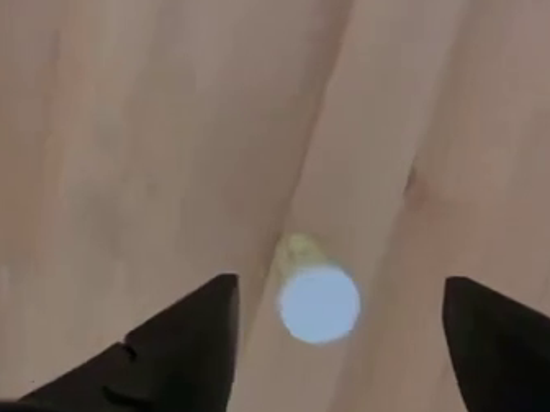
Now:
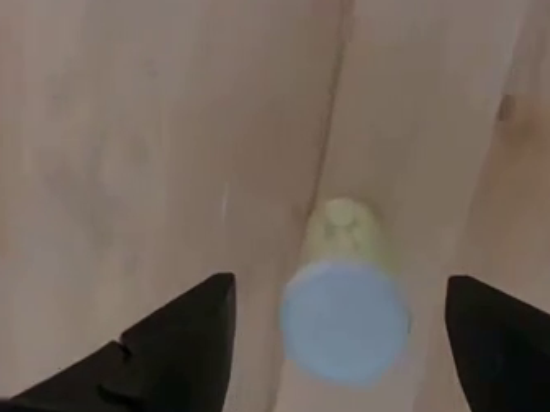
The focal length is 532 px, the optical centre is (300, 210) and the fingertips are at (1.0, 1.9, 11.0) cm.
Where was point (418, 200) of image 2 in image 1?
[350, 239]
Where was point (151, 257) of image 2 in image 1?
[148, 268]
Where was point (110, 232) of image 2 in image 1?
[119, 247]
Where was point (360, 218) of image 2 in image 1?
[312, 249]
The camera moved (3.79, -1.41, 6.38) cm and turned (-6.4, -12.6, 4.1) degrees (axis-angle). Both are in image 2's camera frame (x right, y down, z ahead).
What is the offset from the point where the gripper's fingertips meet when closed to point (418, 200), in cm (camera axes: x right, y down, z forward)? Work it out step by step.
In image 1: (350, 239)
Lens distortion: small
Without the rotation = (350, 239) rotated by (6.4, 12.6, -4.1) degrees = (473, 171)
Disparity in x = 473 − 418 = 55 px
Pixels from centre = 473 − 300 = 173 px
Depth = (focal length × move right − pixels from centre × move ahead) ÷ disparity = (532 × 3.79 − 173 × 6.38) ÷ 55 = (2016.28 − 1103.74) ÷ 55 = 912.54 ÷ 55 = 16.6 cm
Right of the camera = (x − centre x) × depth ÷ focal length = (418 − 300) × 16.6 ÷ 532 = 3.7 cm
Down from the camera = (y − centre y) × depth ÷ focal length = (200 − 210) × 16.6 ÷ 532 = -0.3 cm
Offset = (right, down, depth) − fingertips = (3.7, -0.3, 16.6) − (1.0, 1.9, 11.0) = (2.7, -2.2, 5.6) cm
If I closed now, would that point be between the fingertips? no
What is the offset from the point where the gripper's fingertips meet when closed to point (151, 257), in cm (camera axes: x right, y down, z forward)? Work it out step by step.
In image 1: (148, 268)
Lens distortion: small
Without the rotation = (148, 268) rotated by (6.4, 12.6, -4.1) degrees = (272, 213)
Disparity in x = 272 − 151 = 121 px
Pixels from centre = 272 − 300 = -28 px
Depth = (focal length × move right − pixels from centre × move ahead) ÷ disparity = (532 × 3.79 − (-28) × 6.38) ÷ 121 = (2016.28 − (-178.64)) ÷ 121 = 2194.92 ÷ 121 = 18.1 cm
Right of the camera = (x − centre x) × depth ÷ focal length = (151 − 300) × 18.1 ÷ 532 = -5.1 cm
Down from the camera = (y − centre y) × depth ÷ focal length = (257 − 210) × 18.1 ÷ 532 = 1.6 cm
Offset = (right, down, depth) − fingertips = (-5.1, 1.6, 18.1) − (1.0, 1.9, 11.0) = (-6.1, -0.3, 7.1) cm
If I closed now, would that point be between the fingertips? no
